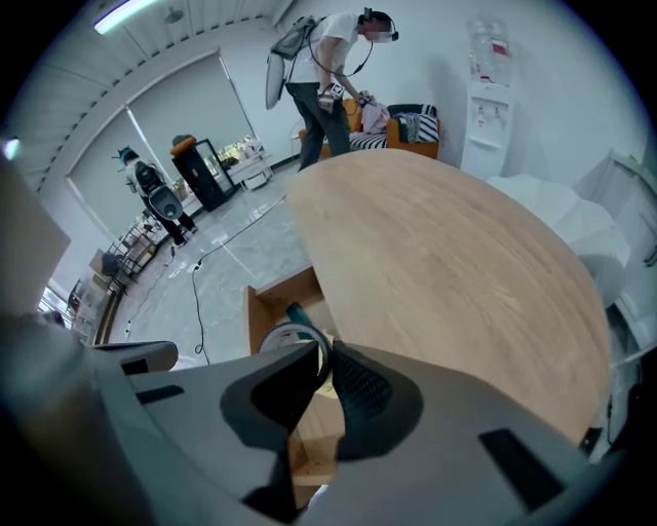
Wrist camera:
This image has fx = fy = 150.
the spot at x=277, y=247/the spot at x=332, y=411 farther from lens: the spot at x=277, y=247
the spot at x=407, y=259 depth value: 20.0 centimetres
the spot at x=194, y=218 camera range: 220.7 centimetres
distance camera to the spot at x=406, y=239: 22.1 centimetres
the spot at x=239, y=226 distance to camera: 138.0 centimetres
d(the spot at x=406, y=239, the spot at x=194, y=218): 327.9 centimetres
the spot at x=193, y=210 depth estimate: 212.5 centimetres
